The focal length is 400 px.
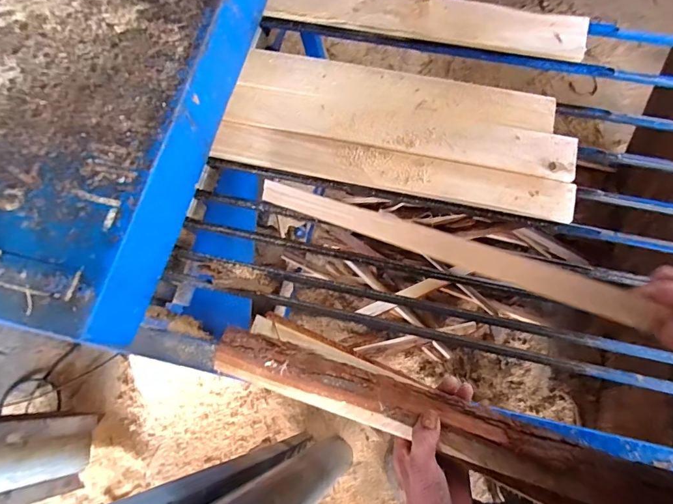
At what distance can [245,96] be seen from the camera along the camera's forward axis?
0.612 m

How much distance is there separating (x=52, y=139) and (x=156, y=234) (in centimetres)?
14.9

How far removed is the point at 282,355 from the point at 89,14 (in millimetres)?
466

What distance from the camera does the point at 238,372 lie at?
48.3 cm

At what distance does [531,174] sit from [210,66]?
1.384 feet

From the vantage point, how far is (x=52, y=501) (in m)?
1.339

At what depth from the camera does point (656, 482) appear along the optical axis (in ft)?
1.023

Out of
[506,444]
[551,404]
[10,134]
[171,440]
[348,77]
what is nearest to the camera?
[506,444]

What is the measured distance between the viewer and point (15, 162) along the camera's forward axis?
19.18 inches

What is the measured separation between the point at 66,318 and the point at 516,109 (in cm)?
59.0

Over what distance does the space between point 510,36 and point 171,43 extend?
46.3cm

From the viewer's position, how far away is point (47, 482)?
116.7 cm

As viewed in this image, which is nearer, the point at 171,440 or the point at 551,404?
the point at 551,404

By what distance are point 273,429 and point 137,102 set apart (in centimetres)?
106.2

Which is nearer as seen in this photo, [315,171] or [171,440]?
[315,171]

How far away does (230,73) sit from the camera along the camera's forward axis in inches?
22.23

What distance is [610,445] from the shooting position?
1.366ft

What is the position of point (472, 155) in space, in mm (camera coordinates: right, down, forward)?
(184, -128, 530)

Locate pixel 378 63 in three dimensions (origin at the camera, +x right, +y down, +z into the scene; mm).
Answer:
(188, -776, 1716)

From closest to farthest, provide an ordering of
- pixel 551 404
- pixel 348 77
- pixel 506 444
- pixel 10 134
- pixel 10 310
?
pixel 506 444 → pixel 10 310 → pixel 10 134 → pixel 348 77 → pixel 551 404

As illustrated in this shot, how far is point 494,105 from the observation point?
1.821ft

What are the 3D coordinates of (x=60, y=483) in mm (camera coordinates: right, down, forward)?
(-774, 665, 1220)

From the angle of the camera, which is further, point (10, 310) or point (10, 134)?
point (10, 134)
